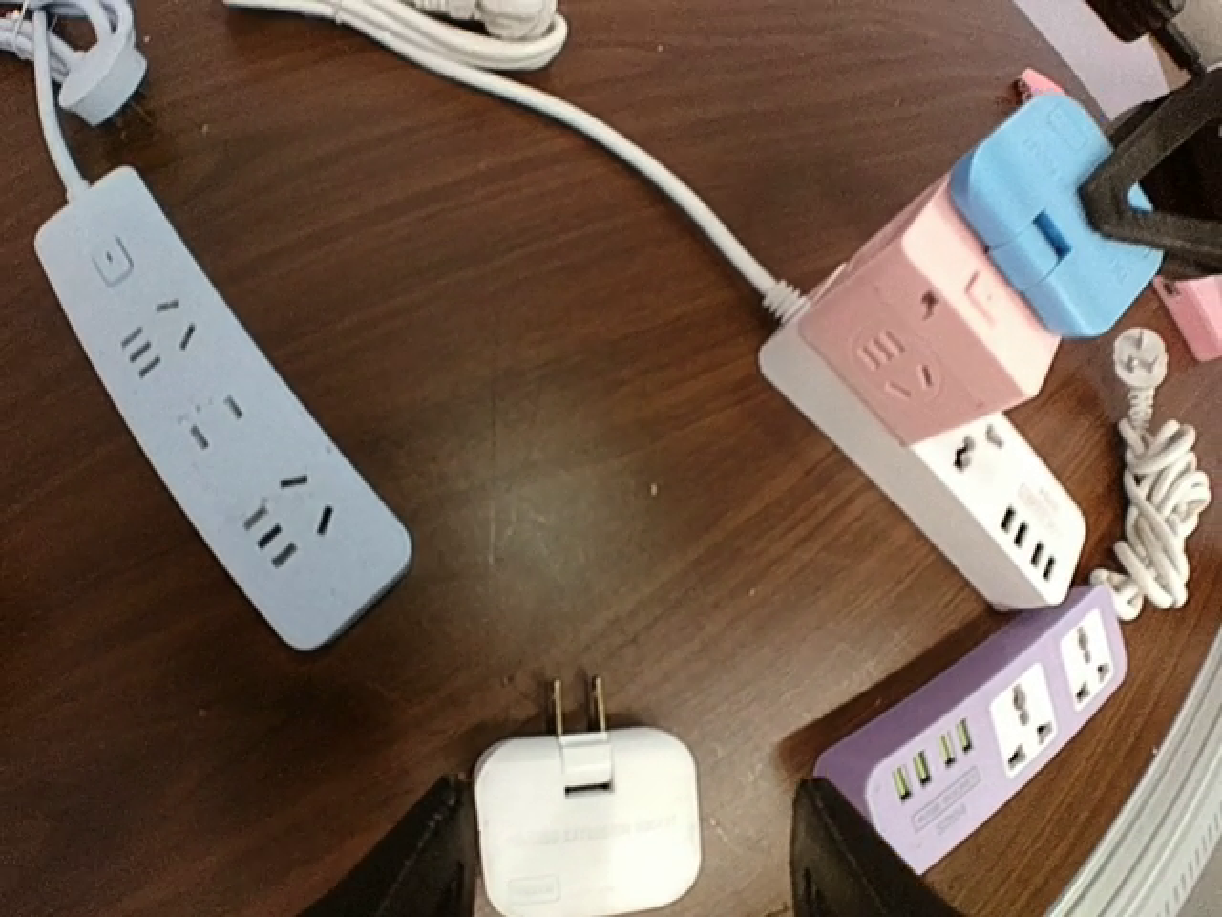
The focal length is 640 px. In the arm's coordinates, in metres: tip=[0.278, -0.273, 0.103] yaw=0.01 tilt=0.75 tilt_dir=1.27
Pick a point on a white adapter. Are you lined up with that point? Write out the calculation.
White adapter: pixel (587, 816)
Spot straight below the gripper: (552, 742)
Gap right in the image ≈ 0.010 m
Gap up in the image ≈ -0.022 m
Image right, in the arm's axes = (cos(yaw), sin(yaw)) = (cos(0.01), sin(0.01)) = (1.000, 0.010)
Image up, in the arm's axes = (-sin(yaw), cos(yaw)) = (-0.010, 1.000)
Move = gap right × image right + gap up × image up = 0.010 × (1.000, 0.010) + (-0.022) × (-0.010, 1.000) = (0.010, -0.022) m
New position = tip + move = (0.278, -0.273) + (0.010, -0.022) = (0.288, -0.295) m
Length of the move = √(0.010² + (-0.022)²) = 0.024 m
Lined up (within 0.02 m)? 0.024 ≥ 0.02, so no
